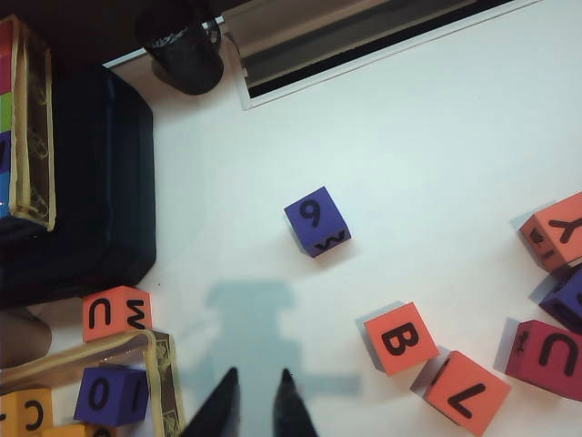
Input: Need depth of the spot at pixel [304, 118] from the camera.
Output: Looks like 52.3 centimeters.
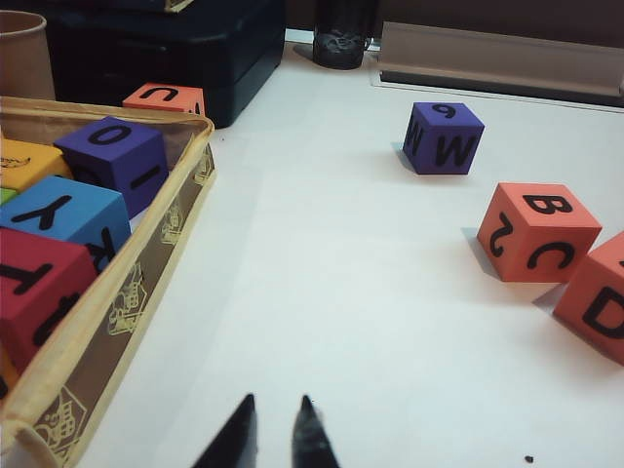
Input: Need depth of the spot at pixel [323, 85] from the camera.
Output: Looks like 57.2 centimeters.
